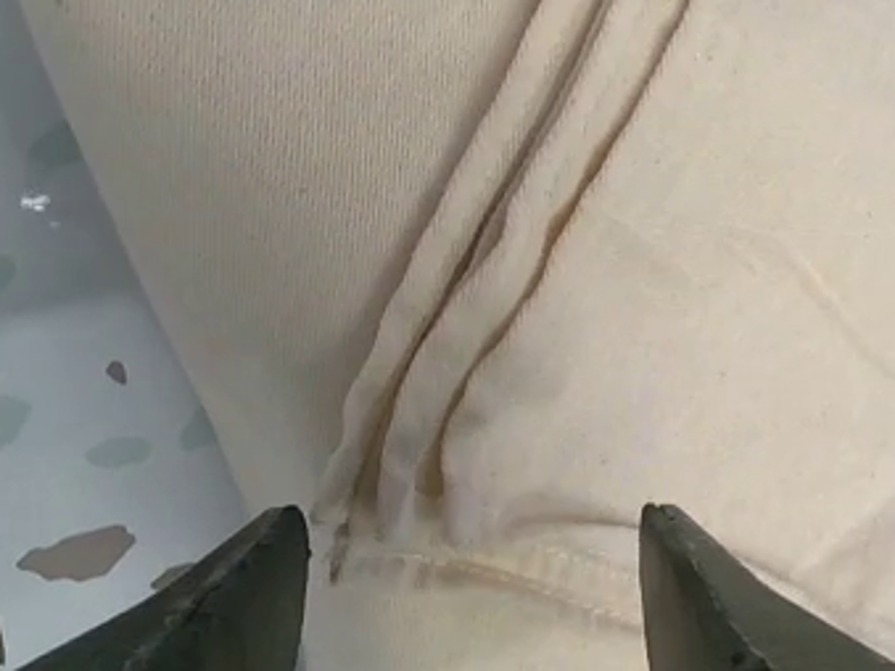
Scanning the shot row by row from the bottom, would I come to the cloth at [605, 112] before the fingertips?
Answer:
No.
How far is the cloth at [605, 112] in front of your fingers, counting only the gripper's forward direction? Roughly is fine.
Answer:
It's 5 centimetres.
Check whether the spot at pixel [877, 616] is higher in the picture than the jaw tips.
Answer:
No.
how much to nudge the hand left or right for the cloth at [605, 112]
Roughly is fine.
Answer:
2 centimetres right, approximately.
